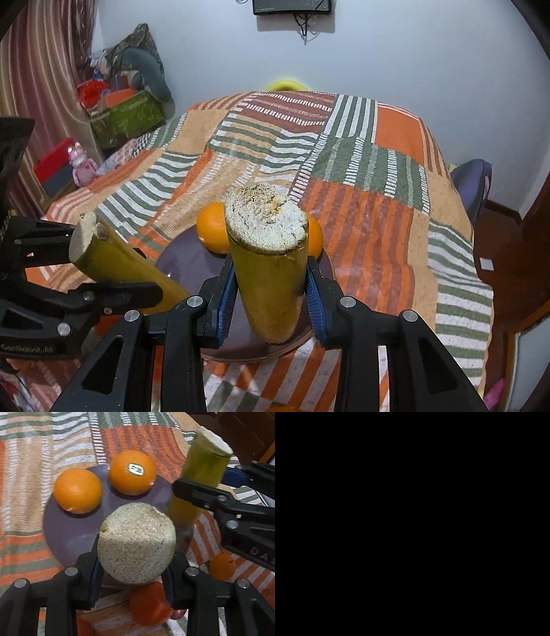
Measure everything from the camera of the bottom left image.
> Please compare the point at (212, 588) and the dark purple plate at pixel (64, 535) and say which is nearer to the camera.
I'd say the point at (212, 588).
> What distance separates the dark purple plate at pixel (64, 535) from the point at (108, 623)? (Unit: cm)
I'd say 11.7 cm.
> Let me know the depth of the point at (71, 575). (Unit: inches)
It's about 3.0 in away.
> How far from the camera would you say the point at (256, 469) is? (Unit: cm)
14.5 cm or so.
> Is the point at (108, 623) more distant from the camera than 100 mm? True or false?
true
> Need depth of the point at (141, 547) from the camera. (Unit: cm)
Estimated at 8.0 cm.
